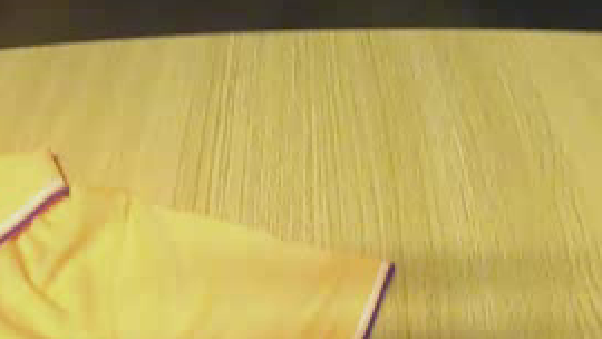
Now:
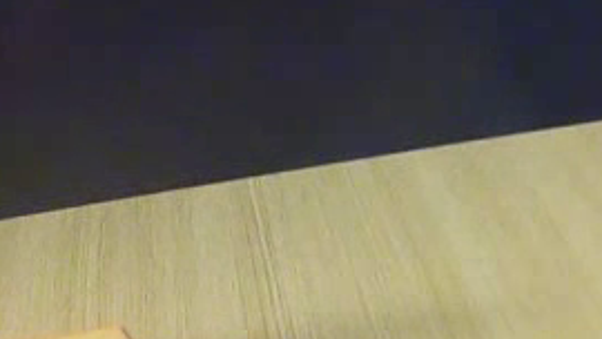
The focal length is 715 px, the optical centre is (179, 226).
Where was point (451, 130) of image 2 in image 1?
[450, 11]
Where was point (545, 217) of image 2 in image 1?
[538, 114]
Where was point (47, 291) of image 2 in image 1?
out of view
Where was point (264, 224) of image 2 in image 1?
[228, 78]
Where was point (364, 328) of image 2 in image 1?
[297, 185]
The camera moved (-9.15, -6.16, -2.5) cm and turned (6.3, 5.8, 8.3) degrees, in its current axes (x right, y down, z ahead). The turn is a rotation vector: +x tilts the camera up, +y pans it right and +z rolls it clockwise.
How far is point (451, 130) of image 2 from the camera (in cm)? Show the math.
Match in image 1: (450, 11)
Lens distortion: too large to triangulate
Estimated depth: about 53.7 cm
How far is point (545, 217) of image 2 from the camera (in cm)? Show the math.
Match in image 1: (538, 114)
Lens distortion: too large to triangulate
Estimated depth: about 47.8 cm
